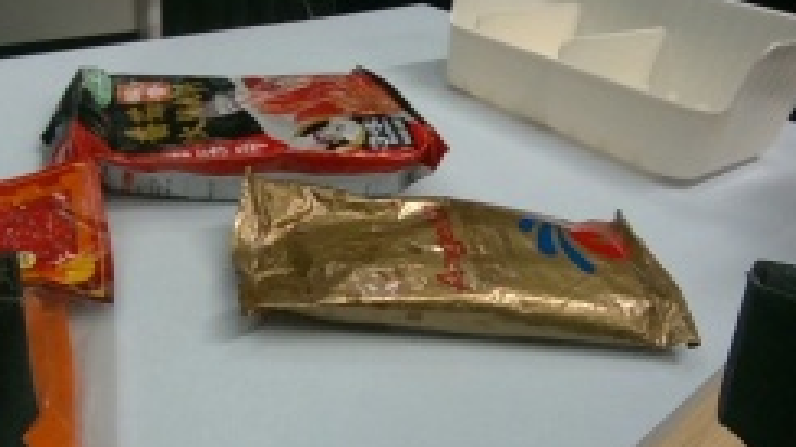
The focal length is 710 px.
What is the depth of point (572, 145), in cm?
48.6
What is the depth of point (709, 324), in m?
0.32
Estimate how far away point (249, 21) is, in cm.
272.1
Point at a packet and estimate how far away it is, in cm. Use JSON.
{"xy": [438, 265], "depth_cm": 29.1}
